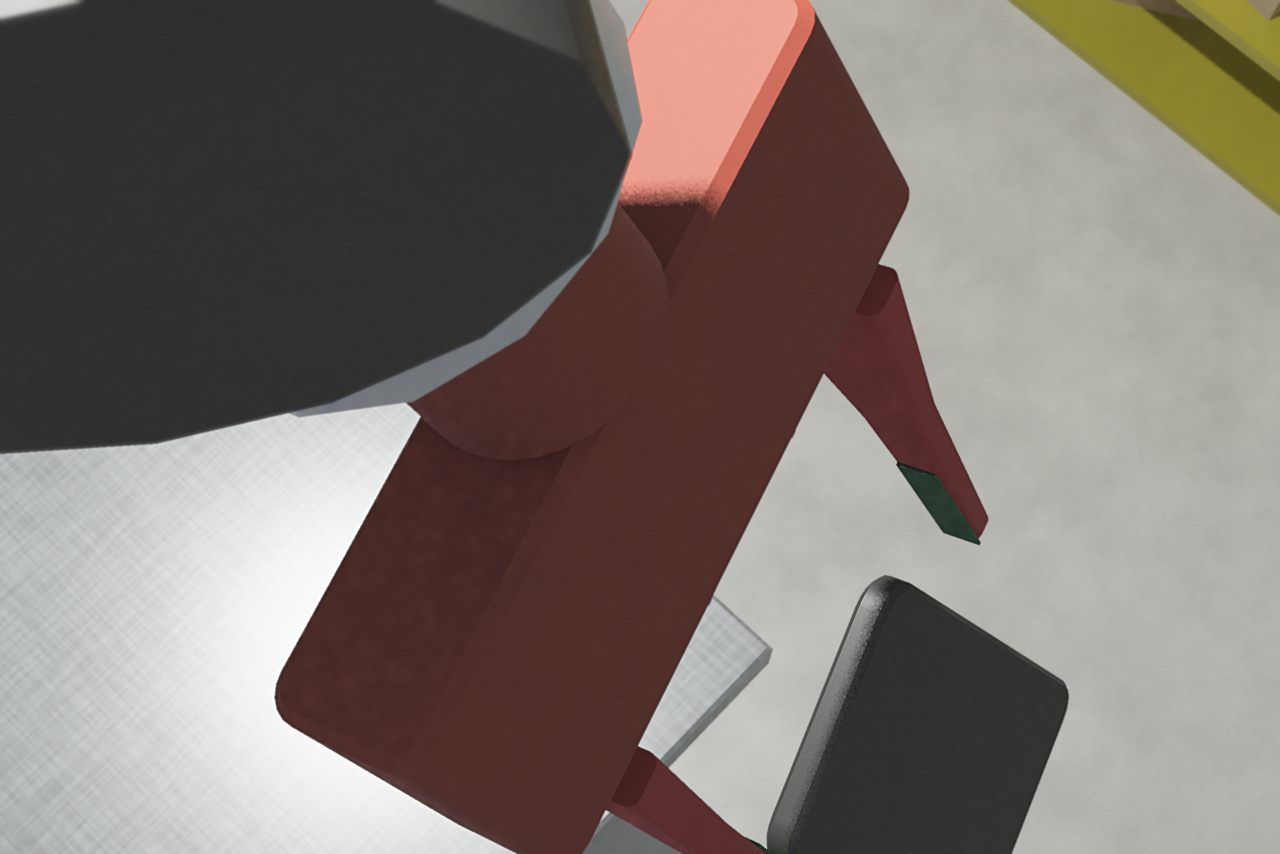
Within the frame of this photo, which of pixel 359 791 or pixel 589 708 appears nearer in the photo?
pixel 589 708

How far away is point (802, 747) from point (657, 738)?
0.406 meters

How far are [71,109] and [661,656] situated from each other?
0.633ft

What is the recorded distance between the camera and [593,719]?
0.340 metres

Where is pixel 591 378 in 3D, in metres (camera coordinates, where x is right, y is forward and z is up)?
(-0.007, 0.303, 0.007)

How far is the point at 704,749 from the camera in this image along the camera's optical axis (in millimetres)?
1504

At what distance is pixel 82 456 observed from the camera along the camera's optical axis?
0.894 m

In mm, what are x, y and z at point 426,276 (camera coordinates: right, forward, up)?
(-23, 229, 17)

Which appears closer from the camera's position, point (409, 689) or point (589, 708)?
point (409, 689)

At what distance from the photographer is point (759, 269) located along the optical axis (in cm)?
34.3

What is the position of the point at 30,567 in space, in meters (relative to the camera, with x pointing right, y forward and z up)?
(-0.257, 0.877, -0.059)

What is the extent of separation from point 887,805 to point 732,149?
0.688 feet

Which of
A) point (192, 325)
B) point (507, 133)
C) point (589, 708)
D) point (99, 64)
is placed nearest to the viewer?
point (99, 64)

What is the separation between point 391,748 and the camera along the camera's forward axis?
1.002 feet

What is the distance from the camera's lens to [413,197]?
0.690 ft

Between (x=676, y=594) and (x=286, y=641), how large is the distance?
542mm

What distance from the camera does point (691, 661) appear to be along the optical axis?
86.6 cm

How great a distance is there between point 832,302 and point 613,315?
0.077 metres

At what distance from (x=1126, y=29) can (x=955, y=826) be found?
1281 millimetres

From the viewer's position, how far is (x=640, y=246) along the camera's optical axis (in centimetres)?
31.0

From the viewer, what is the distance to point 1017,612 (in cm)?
154.1

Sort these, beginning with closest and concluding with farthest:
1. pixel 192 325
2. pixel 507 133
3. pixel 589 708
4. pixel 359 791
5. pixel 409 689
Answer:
pixel 507 133 < pixel 192 325 < pixel 409 689 < pixel 589 708 < pixel 359 791
